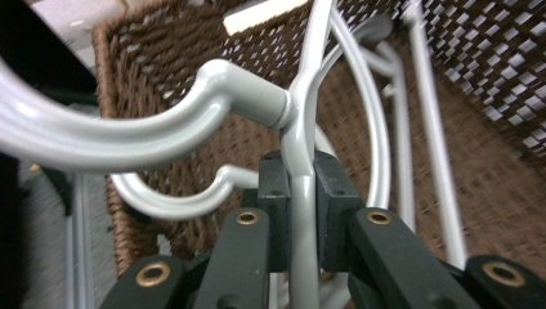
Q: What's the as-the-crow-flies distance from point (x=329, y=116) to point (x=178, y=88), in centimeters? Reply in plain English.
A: Measured in 3D, the distance from point (x=329, y=116) to point (x=178, y=88) is 14.2cm.
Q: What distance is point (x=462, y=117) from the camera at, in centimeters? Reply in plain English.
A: Measured from the camera, point (x=462, y=117) is 23.6cm away.
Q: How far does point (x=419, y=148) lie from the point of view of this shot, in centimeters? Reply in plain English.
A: The distance between the lens and point (x=419, y=148) is 23.0cm.
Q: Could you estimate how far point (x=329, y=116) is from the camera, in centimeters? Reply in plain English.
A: Measured from the camera, point (x=329, y=116) is 26.2cm away.
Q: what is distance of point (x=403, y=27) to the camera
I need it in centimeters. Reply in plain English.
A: The camera sees point (x=403, y=27) at a depth of 28.2cm.
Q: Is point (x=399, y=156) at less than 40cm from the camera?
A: yes
